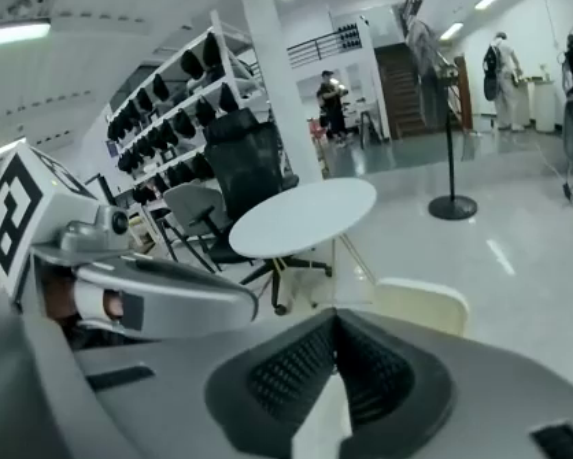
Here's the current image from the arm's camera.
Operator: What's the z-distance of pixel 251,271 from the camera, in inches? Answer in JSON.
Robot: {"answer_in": 65.9}
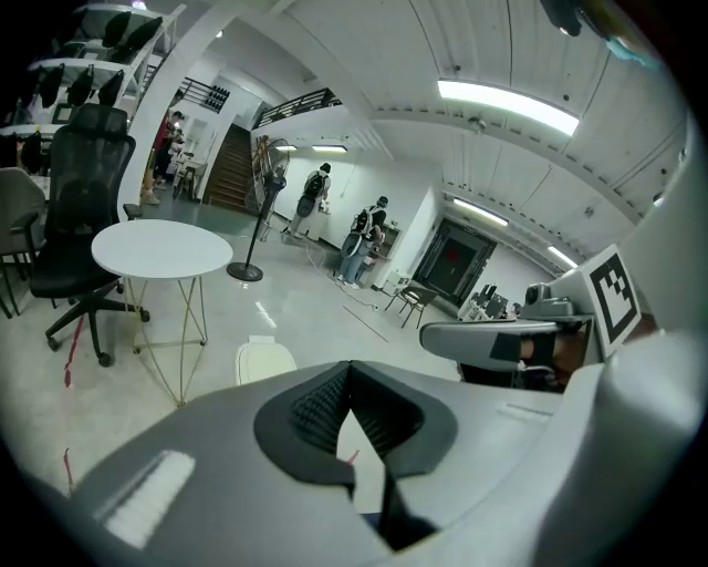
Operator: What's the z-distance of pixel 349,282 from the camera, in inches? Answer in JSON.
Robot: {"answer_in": 114.4}
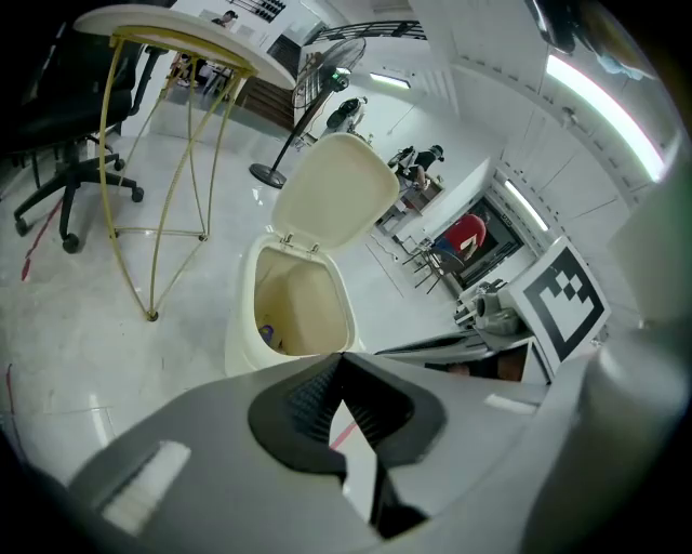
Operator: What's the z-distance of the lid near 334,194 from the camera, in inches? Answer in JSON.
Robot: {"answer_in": 10.9}
